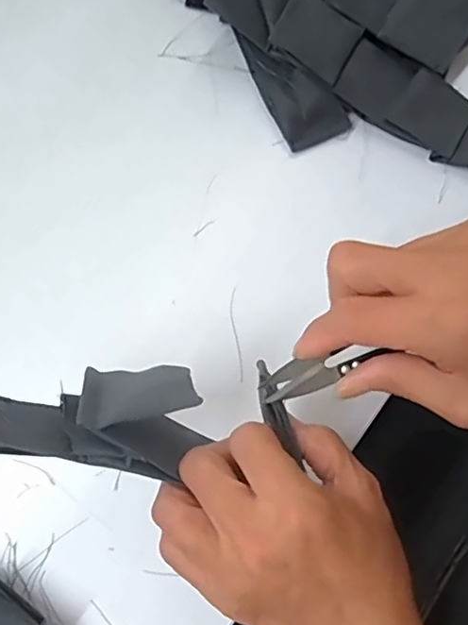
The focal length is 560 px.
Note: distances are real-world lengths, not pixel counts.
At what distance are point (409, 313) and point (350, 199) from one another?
0.212 meters

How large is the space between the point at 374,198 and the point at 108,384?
243 millimetres

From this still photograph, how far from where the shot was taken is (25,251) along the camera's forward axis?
40.0 centimetres

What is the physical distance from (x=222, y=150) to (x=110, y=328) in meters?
0.150

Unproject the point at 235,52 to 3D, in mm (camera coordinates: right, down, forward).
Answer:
(0, -188, 418)

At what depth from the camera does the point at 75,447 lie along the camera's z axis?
22.8cm

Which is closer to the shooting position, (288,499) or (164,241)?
(288,499)

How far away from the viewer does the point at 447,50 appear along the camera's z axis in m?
0.397

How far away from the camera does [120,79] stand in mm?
434

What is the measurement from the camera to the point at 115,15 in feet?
1.468

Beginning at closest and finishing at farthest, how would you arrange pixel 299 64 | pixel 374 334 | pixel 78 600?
pixel 374 334
pixel 78 600
pixel 299 64

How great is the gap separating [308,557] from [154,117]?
0.329m

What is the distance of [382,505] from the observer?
0.246 metres

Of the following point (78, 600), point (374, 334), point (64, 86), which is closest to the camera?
point (374, 334)

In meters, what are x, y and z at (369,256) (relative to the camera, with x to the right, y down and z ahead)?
(0.050, -0.021, 0.215)

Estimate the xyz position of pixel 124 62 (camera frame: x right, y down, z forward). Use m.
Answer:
(-0.085, -0.191, 0.436)

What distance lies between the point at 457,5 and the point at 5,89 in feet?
1.060

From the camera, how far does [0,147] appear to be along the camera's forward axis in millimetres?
417

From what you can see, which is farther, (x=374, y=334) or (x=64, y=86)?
(x=64, y=86)

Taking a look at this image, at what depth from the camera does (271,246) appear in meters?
0.391

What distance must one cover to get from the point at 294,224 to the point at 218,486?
0.216 m

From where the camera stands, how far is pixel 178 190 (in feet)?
1.324
